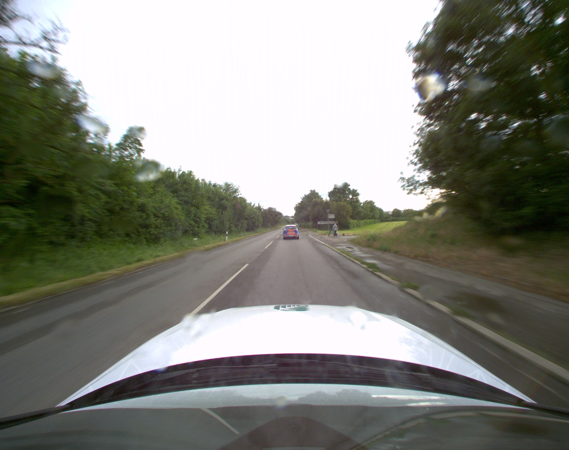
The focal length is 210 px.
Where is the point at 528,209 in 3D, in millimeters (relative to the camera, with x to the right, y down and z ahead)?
(6102, -363, 5414)

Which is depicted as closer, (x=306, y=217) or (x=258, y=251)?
(x=258, y=251)

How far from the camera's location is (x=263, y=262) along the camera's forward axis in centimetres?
859

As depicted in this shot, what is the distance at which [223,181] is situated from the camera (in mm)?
40329

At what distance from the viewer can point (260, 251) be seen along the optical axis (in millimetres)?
12280

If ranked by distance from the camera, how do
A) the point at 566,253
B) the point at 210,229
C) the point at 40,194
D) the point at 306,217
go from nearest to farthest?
the point at 566,253
the point at 40,194
the point at 210,229
the point at 306,217

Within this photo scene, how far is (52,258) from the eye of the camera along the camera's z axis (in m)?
8.86

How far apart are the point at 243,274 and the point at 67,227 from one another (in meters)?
9.85

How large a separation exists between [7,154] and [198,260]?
25.1ft

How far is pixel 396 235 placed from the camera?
38.1 feet

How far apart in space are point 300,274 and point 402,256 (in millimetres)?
5048

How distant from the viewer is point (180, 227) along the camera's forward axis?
19246mm

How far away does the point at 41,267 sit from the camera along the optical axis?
7.61 m

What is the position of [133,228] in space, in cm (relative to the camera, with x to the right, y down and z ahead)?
(-1102, 31, 1514)

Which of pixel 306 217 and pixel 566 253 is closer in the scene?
pixel 566 253

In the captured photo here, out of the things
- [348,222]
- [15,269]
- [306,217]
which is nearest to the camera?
[15,269]

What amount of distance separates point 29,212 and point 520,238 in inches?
645

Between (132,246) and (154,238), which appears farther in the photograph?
(154,238)

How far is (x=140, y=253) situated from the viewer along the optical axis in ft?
44.1

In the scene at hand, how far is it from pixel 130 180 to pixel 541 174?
19.5 meters

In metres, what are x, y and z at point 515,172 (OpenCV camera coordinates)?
(6.14, -1.36, 5.76)

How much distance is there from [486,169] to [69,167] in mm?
15394

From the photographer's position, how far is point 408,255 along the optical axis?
882cm
